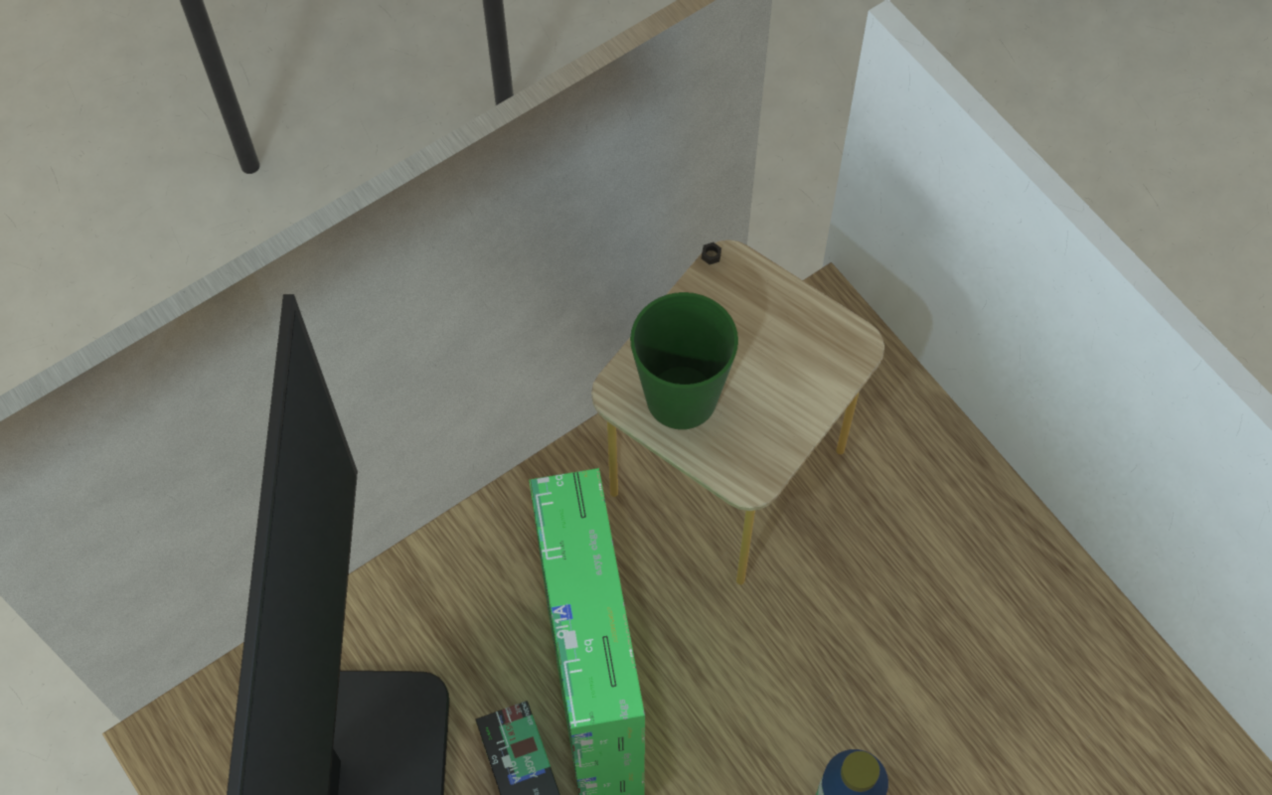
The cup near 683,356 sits 1.5 meters from the camera.
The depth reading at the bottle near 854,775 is 1.4 meters.
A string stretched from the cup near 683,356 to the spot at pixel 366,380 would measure 0.4 meters.
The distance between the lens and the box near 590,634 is 1.3 meters.
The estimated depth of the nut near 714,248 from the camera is 1.5 meters.
